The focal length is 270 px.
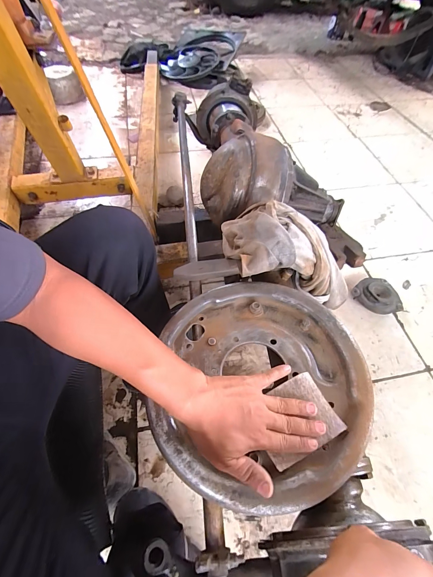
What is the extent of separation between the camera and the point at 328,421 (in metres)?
0.347

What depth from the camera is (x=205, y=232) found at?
840 millimetres

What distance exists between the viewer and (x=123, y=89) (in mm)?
1517

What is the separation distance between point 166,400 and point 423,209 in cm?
125.7

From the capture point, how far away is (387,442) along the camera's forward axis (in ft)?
2.140

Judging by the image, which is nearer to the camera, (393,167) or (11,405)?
(11,405)

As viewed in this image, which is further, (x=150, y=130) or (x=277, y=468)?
(x=150, y=130)

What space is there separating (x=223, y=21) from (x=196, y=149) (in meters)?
1.509

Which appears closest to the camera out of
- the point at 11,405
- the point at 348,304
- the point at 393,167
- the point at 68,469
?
the point at 11,405

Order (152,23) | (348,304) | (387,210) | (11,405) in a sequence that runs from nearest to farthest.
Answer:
1. (11,405)
2. (348,304)
3. (387,210)
4. (152,23)

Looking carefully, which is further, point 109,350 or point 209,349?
point 209,349

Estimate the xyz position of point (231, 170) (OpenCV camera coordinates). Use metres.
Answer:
(0.034, -0.262, 0.609)

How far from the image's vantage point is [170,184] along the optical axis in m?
1.127

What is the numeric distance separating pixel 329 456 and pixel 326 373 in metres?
0.104

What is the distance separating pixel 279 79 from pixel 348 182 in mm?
1018

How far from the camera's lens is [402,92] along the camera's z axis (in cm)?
151.9

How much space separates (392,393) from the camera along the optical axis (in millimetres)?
715

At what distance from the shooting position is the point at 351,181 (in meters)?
1.186

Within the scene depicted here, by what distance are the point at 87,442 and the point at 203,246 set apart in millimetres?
539

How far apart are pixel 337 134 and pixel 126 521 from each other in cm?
162.4

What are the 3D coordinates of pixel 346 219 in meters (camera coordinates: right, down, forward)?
(0.500, -0.264, 1.050)

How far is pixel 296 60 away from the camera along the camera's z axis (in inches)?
69.02

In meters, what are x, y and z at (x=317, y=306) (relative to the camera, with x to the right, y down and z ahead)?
(0.156, 0.028, 0.422)
